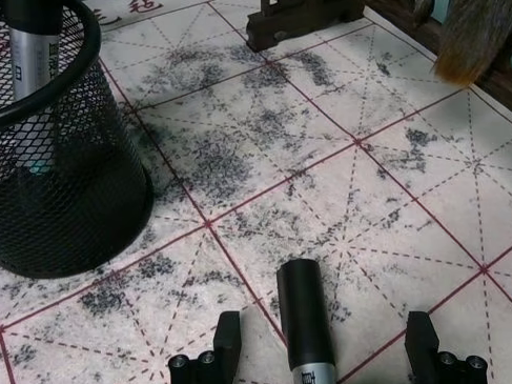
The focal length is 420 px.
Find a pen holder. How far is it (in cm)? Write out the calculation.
Position in the image: (56, 220)
Edges: (61, 33), (61, 276)
Size in the image = 276 - 33 = 243 px
Actual size ≈ 10.8 cm
Distance from the camera = focal length × actual size / size in the image = 420 × 10.8 / 243 = 18.7 cm
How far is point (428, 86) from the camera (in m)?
0.289
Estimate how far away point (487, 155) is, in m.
0.252
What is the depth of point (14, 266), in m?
0.190
